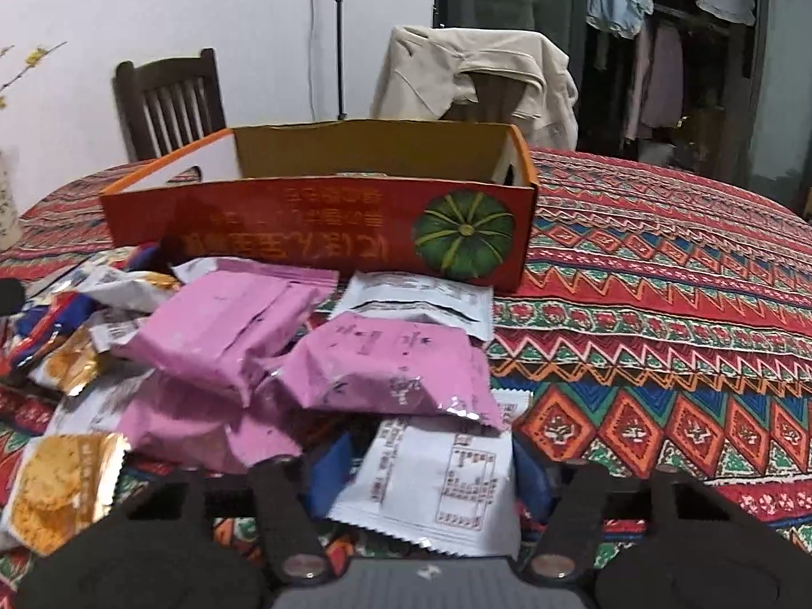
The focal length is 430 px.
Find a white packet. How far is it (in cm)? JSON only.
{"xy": [402, 296], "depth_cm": 23.4}
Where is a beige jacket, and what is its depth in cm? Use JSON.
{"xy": [434, 75], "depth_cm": 97.8}
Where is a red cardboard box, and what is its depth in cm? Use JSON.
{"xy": [440, 198], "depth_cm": 22.7}
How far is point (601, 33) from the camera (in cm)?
220.3
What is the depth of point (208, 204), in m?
0.240
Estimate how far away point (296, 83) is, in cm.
140.0
